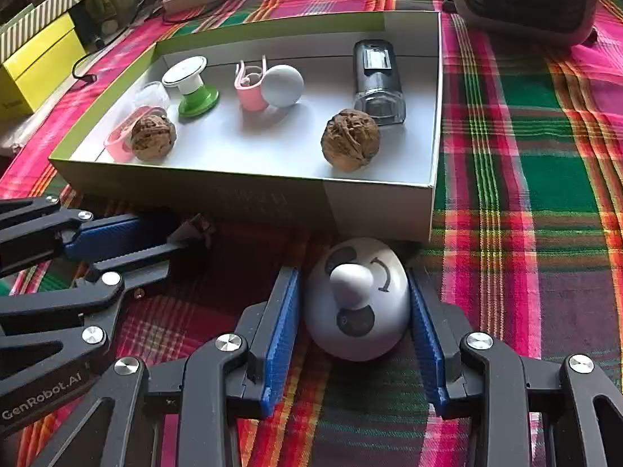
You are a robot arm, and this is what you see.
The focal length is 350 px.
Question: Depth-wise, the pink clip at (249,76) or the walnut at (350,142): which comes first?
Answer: The walnut is nearer the lens.

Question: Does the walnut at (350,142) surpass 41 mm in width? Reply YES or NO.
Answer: NO

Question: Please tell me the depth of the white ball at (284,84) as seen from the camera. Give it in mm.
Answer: I'd say 195 mm.

